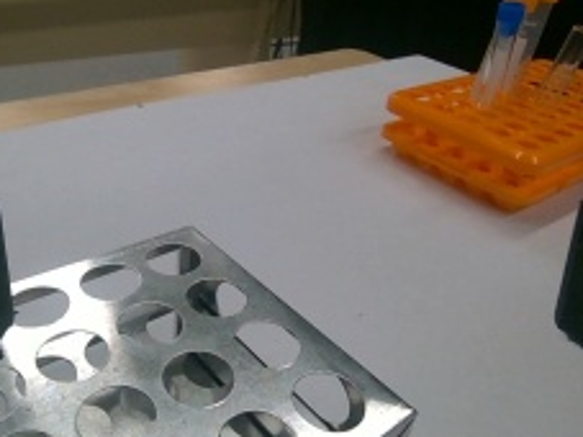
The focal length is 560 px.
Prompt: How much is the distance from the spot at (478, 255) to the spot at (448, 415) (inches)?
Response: It's about 5.2 in.

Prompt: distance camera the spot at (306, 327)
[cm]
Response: 16.6 cm.

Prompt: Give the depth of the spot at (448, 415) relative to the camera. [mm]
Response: Approximately 244 mm.

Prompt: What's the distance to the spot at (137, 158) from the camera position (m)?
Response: Looks like 0.390 m.

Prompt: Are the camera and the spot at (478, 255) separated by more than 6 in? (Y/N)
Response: Y.

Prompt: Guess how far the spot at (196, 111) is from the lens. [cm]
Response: 47.7 cm or so.

